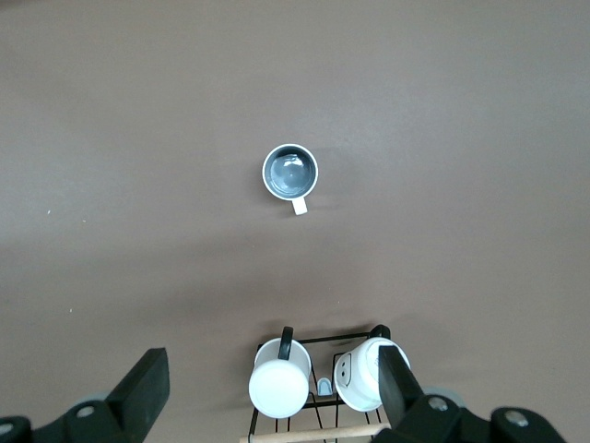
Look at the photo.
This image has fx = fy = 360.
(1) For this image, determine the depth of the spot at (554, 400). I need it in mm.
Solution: about 663 mm
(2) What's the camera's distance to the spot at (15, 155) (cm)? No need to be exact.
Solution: about 62 cm
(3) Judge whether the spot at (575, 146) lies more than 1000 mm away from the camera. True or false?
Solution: false
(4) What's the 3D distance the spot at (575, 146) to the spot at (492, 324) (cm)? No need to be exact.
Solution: about 34 cm
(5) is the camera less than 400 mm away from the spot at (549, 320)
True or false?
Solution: false
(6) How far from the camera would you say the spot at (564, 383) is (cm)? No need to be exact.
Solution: about 66 cm
